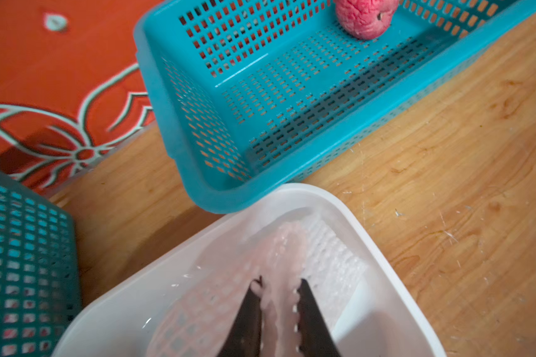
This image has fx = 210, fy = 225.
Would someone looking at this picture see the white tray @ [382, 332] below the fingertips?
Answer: Yes.
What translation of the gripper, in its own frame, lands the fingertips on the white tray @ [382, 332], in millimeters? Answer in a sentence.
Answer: You'd move 81 millimeters to the right, 91 millimeters down and 30 millimeters forward.
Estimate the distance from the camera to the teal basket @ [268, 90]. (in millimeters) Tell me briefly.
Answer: 292 millimeters from the camera.
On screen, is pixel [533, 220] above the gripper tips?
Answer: Yes.
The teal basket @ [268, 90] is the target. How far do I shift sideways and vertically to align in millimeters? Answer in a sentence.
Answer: The offset is 15 millimeters to the left and 50 millimeters up.
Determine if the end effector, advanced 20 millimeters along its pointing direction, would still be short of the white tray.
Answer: Yes
